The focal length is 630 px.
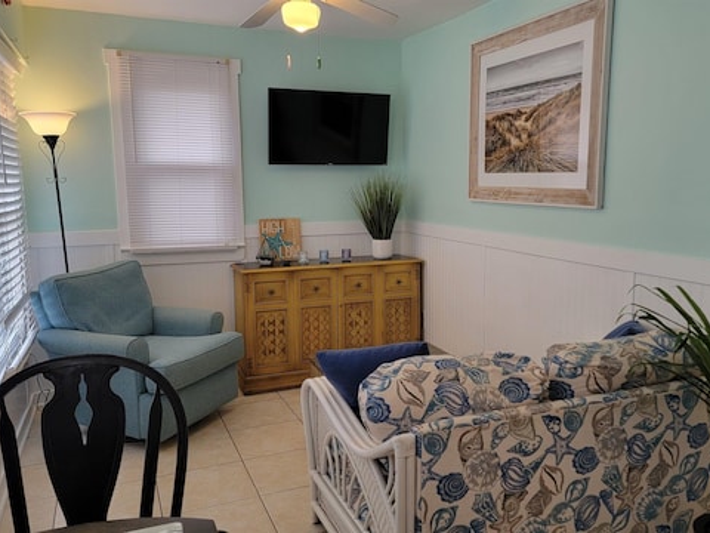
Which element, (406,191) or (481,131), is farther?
(406,191)

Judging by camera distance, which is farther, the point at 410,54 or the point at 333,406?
the point at 410,54

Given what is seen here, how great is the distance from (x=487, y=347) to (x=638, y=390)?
1.92 metres

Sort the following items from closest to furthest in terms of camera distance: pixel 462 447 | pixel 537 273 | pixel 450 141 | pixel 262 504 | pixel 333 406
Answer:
1. pixel 462 447
2. pixel 333 406
3. pixel 262 504
4. pixel 537 273
5. pixel 450 141

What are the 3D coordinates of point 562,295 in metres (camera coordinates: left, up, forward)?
(-1.08, -0.15, 3.22)

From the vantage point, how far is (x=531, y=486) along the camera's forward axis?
1.87 meters

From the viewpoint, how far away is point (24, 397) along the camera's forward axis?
3511 mm

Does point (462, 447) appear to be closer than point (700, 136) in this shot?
Yes

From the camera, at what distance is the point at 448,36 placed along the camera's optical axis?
4.21 meters

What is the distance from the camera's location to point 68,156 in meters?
4.15

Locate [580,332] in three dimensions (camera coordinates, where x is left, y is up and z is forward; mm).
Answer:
(-1134, -331, 3123)

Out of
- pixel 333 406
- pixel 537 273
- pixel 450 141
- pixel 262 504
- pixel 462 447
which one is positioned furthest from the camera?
pixel 450 141

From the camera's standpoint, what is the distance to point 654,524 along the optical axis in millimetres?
2095

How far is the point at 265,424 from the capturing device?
374 cm

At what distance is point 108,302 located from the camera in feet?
12.2

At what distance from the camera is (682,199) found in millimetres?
2551

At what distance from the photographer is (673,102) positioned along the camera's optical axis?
101 inches

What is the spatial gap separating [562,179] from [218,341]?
83.8 inches

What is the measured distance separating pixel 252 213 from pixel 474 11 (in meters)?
2.06

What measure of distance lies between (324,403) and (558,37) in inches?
87.0

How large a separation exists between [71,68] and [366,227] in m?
2.25

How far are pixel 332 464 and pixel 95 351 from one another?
157 cm

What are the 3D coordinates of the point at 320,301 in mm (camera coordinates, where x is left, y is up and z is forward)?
(244, -245, 4435)
